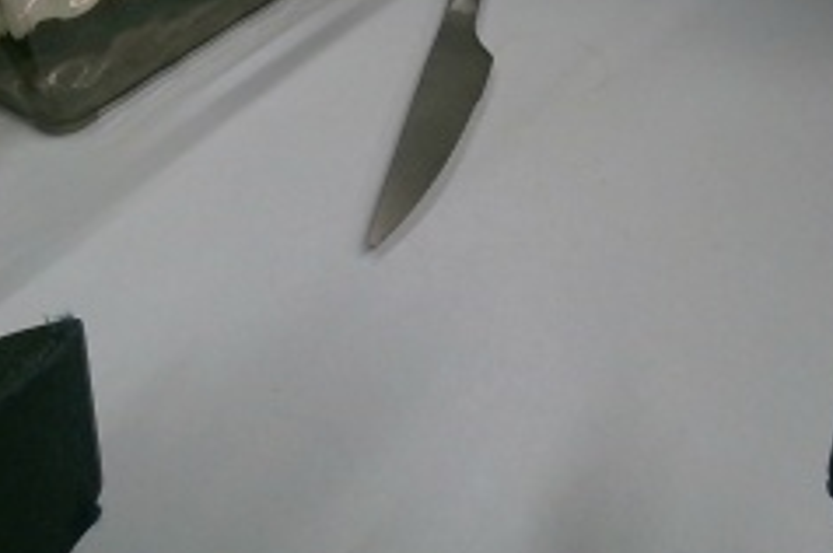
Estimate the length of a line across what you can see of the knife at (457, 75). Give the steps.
Actual size ~ 2.1 cm
Endpoints: (424, 64), (484, 84)
Size in the image = sqrt((484 - 424)**2 + (84 - 64)**2) = 63 px
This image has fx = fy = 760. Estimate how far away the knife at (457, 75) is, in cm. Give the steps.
Distance = focal length * actual size / size in the image = 760 * 2.1 / 63 = 25.3 cm
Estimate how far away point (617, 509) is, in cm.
15.7
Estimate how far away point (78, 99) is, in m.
0.216
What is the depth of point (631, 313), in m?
0.193
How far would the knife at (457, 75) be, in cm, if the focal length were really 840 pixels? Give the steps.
Distance = focal length * actual size / size in the image = 840 * 2.1 / 63 = 28.0 cm
